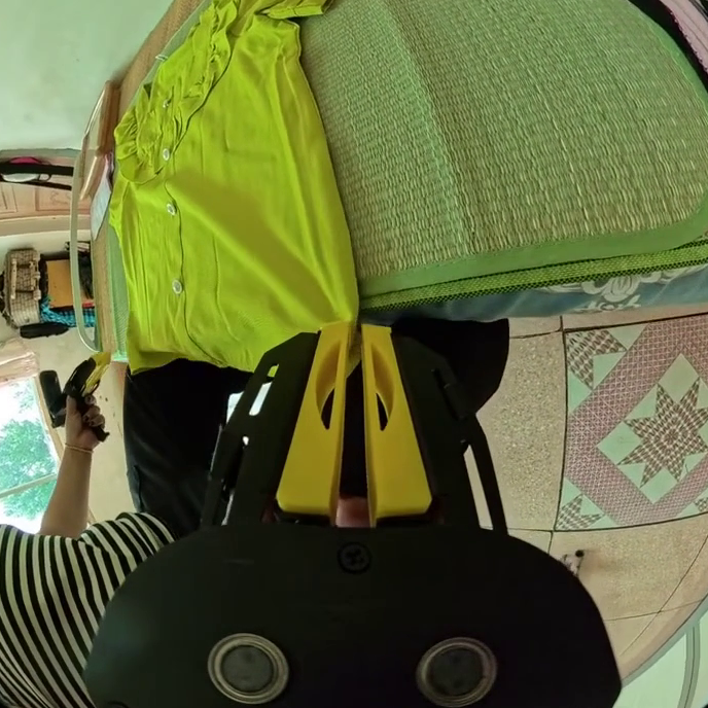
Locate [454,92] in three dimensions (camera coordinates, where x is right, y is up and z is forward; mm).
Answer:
(54, 137, 107)

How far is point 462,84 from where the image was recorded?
0.103m

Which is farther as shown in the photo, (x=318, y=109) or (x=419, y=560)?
(x=318, y=109)

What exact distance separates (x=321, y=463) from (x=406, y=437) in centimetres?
2.4

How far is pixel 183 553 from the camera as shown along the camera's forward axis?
44mm

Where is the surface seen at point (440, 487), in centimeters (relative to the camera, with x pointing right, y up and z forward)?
(2.1, -3.2, 6.4)

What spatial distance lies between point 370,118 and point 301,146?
0.052m

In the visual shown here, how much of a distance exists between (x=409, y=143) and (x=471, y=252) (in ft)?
0.229

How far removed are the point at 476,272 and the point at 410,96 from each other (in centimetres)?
11.1

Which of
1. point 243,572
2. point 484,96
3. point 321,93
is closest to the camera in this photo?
point 243,572

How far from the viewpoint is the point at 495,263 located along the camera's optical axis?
119mm

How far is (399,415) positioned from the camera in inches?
3.20

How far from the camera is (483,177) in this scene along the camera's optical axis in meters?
0.111

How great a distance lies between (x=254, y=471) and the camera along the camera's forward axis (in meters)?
0.067

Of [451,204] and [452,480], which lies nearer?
[452,480]

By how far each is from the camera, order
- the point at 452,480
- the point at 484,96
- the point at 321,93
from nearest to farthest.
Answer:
the point at 452,480 < the point at 484,96 < the point at 321,93

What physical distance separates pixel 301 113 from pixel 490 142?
5.33 inches

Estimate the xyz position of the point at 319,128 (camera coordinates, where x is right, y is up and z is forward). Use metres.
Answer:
(-0.024, 0.153, 0.158)

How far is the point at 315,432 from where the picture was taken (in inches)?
3.03

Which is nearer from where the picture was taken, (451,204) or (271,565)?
(271,565)

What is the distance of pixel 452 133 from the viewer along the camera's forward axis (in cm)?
11.4

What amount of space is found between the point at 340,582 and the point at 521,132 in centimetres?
17.5

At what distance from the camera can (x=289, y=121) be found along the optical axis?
0.531ft
